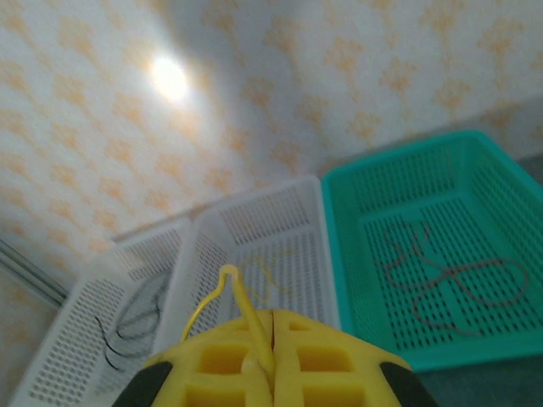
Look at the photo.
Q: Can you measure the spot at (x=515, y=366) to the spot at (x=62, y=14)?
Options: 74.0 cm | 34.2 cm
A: 74.0 cm
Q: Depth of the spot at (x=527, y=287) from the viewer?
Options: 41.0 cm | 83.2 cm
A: 41.0 cm
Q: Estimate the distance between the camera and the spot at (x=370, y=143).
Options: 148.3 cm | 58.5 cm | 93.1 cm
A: 58.5 cm
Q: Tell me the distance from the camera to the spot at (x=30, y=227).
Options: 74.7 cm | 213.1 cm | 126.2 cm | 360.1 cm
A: 74.7 cm
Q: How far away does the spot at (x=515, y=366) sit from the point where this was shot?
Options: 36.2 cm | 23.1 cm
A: 36.2 cm
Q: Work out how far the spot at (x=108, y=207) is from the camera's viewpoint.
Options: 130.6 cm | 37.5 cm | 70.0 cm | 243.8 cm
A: 70.0 cm
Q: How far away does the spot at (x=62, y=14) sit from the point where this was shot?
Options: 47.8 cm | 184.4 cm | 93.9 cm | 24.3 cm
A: 47.8 cm
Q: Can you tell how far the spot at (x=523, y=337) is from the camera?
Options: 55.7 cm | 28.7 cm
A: 28.7 cm
